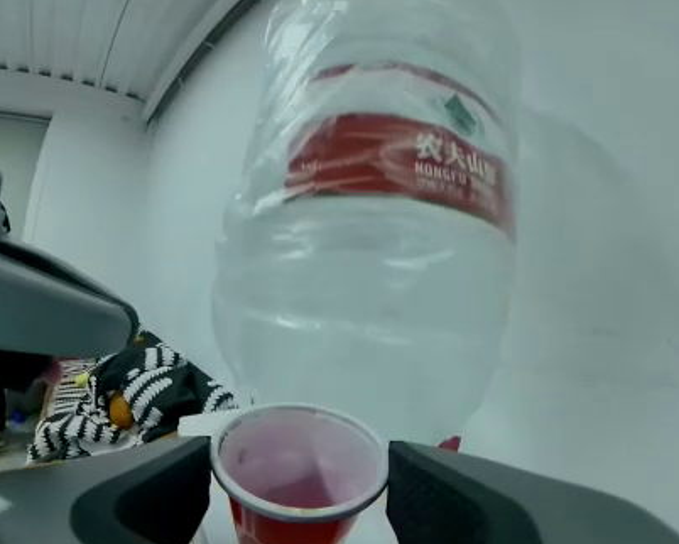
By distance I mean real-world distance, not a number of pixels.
Query: Measure the straight-line distance from the point at (x=242, y=242) to the point at (x=85, y=225).
Result: 106.5 inches
Query: distance camera the point at (x=85, y=225)
Result: 65.7 inches
Query: What's the straight distance from the point at (x=299, y=288) over to the point at (x=293, y=115)?
Result: 5.0 inches
Query: please estimate depth for the point at (x=293, y=115)
Result: 6.9 inches
Query: Give the 3D distance separating the point at (x=418, y=255) and the point at (x=291, y=213).
Result: 3.2 inches
Query: In this image, is the point at (x=291, y=213) over 4 inches away from the camera? Answer yes or no.
Result: yes
Query: What distance separates the point at (x=286, y=232) from the camera?
Result: 6.4 inches
